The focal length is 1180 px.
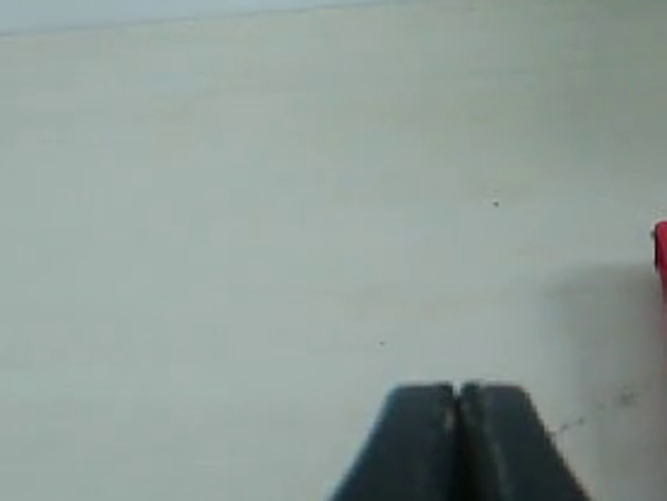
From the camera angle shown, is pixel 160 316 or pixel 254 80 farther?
pixel 254 80

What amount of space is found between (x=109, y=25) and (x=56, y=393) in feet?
1.107

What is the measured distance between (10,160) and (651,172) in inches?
12.55

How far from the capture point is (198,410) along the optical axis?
435 mm

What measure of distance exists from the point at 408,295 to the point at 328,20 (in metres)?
0.273

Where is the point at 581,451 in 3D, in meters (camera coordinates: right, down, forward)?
(0.079, 0.064, 0.379)

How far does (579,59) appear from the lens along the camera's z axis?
1.973 feet

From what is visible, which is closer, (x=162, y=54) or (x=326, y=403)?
(x=326, y=403)

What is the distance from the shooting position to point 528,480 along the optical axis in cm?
9.6

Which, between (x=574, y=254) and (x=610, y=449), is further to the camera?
(x=574, y=254)

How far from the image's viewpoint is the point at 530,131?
1.808 feet

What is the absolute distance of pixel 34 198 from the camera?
57.9 centimetres

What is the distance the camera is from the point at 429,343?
1.440 feet

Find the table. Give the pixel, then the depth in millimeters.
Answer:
(169, 234), 531 millimeters

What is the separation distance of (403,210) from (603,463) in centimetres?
17.0

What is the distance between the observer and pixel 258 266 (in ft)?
1.633

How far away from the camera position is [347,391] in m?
0.428

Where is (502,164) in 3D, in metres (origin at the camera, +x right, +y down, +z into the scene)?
(0.076, -0.038, 0.528)
